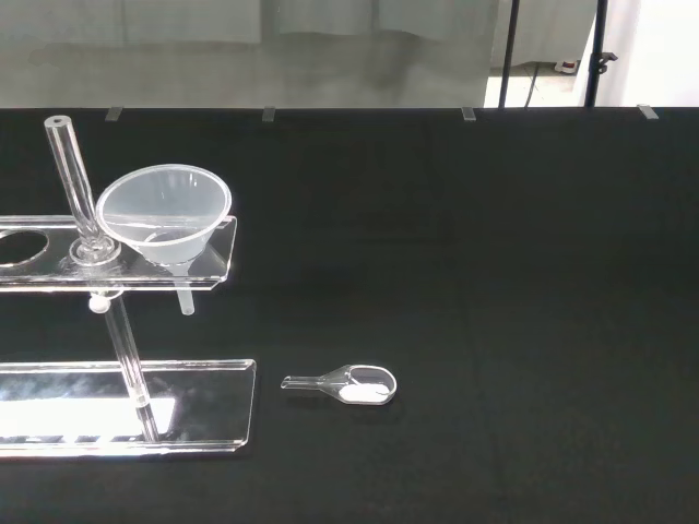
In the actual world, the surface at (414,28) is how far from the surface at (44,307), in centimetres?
84.6
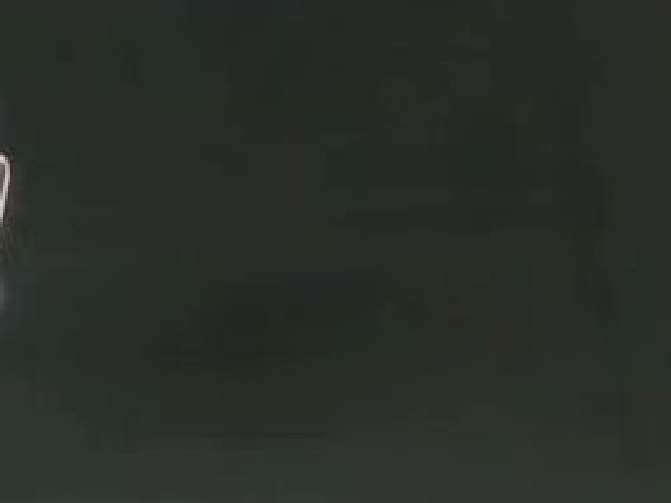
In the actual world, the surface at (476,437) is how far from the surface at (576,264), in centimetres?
11.9
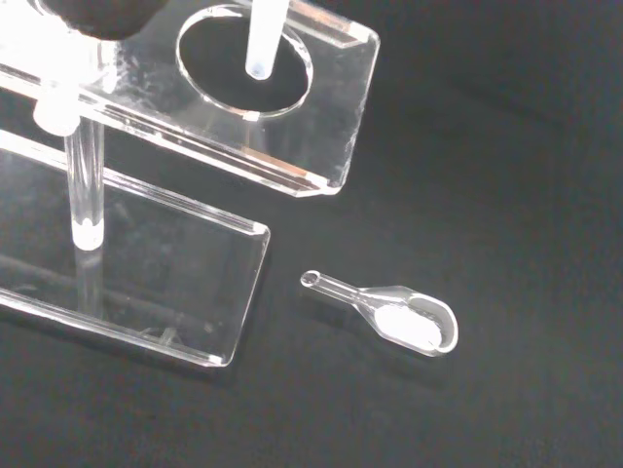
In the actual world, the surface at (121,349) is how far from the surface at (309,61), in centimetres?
19.9
